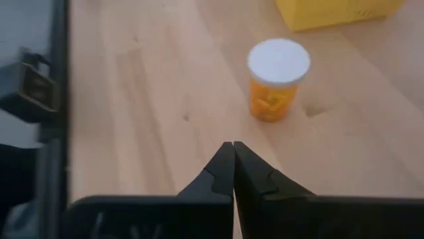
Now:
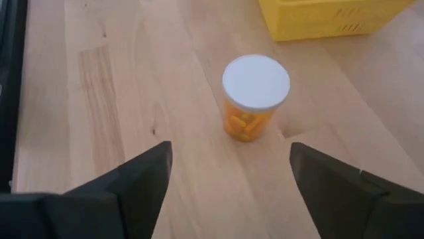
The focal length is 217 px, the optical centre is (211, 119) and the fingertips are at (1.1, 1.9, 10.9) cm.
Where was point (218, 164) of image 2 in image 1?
[248, 143]
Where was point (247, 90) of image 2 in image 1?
[271, 68]
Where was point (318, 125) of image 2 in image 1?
[340, 103]
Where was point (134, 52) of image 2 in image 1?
[163, 52]
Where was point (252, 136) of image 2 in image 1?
[277, 115]
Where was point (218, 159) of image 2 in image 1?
[248, 138]
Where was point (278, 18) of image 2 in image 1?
[294, 9]
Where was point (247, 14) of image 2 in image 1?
[263, 10]
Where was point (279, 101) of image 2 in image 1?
[301, 76]
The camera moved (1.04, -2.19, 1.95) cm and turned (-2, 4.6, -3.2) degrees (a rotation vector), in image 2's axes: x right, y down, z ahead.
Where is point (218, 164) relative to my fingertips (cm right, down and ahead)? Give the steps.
Same point in image 1: (248, 143)
Lens distortion: small
Corrected for the turn = (248, 143) rotated by (2, -4.6, 3.2) degrees = (229, 137)
Shift in y = 137 − 164 = -27 px
Pixels from centre = 137 − 119 = 18 px
Depth = (focal length × move down − pixels from centre × move ahead) ÷ shift = (217 × (-2.19) − 18 × 1.95) ÷ (-27) = (-475.23 − 35.1) ÷ (-27) = -510.33 ÷ (-27) = 18.9 cm
Right of the camera = (x − centre x) × depth ÷ focal length = (218 − 211) × 18.9 ÷ 217 = 0.6 cm
Down from the camera = (y − centre y) × depth ÷ focal length = (164 − 119) × 18.9 ÷ 217 = 3.9 cm
Offset = (right, down, depth) − fingertips = (0.6, 3.9, 18.9) − (1.1, 1.9, 10.9) = (-0.5, 2.0, 8.0) cm
If I closed now, would that point be between the fingertips? no
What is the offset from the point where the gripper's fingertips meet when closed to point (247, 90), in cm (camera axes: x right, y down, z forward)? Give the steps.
Same point in image 1: (271, 68)
Lens distortion: small
Corrected for the turn = (271, 68) rotated by (2, -4.6, 3.2) degrees = (256, 64)
Shift in y = 64 − 90 = -26 px
Pixels from centre = 64 − 119 = -55 px
Depth = (focal length × move down − pixels from centre × move ahead) ÷ shift = (217 × (-2.19) − (-55) × 1.95) ÷ (-26) = (-475.23 − (-107.25)) ÷ (-26) = -367.98 ÷ (-26) = 14.2 cm
Right of the camera = (x − centre x) × depth ÷ focal length = (247 − 211) × 14.2 ÷ 217 = 2.4 cm
Down from the camera = (y − centre y) × depth ÷ focal length = (90 − 119) × 14.2 ÷ 217 = -1.9 cm
Offset = (right, down, depth) − fingertips = (2.4, -1.9, 14.2) − (1.1, 1.9, 10.9) = (1.3, -3.8, 3.3) cm
If I closed now, would that point be between the fingertips? no
